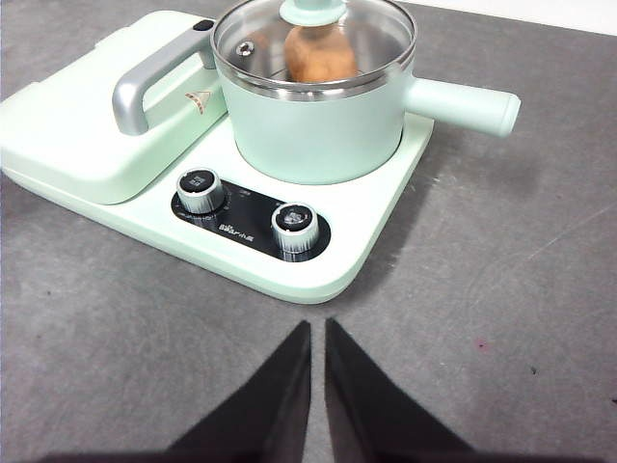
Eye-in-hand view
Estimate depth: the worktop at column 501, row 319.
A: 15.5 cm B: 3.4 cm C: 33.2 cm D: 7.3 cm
C
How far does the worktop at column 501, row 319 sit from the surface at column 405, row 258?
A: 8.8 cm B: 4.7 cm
A
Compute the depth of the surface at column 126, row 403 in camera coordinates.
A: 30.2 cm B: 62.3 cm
A
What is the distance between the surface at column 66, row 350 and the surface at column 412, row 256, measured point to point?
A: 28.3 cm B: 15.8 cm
A
